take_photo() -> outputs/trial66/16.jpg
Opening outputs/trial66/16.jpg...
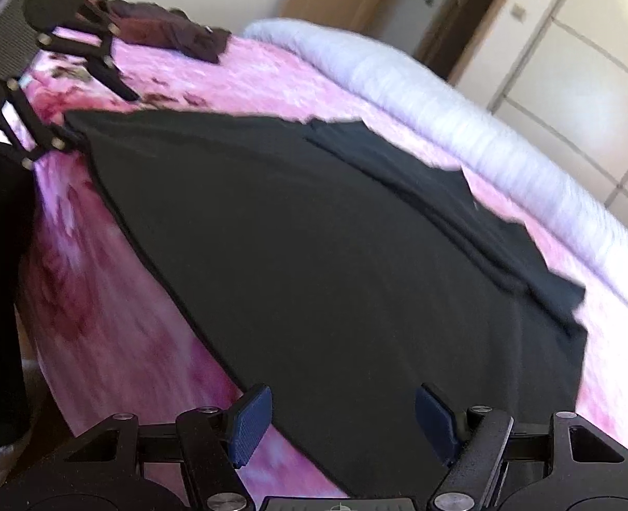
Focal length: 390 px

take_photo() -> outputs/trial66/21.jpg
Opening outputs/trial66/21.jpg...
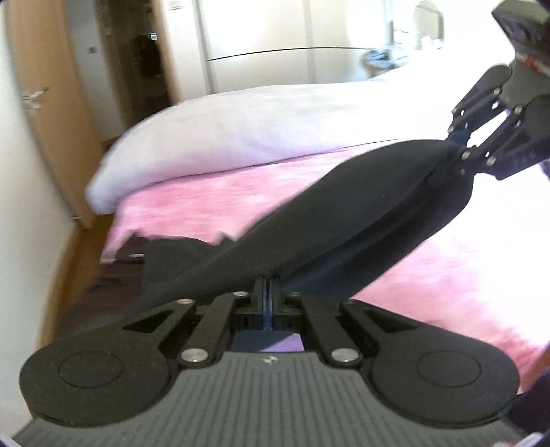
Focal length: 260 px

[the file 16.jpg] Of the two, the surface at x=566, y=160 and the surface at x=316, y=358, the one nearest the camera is the surface at x=316, y=358.
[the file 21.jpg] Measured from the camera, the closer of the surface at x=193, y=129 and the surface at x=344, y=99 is the surface at x=193, y=129.
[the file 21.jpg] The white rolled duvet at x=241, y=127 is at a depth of 70.2 cm.
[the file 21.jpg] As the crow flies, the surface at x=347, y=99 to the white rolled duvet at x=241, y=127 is 41.8 cm.
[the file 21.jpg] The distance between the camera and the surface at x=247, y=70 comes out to 159.4 cm.
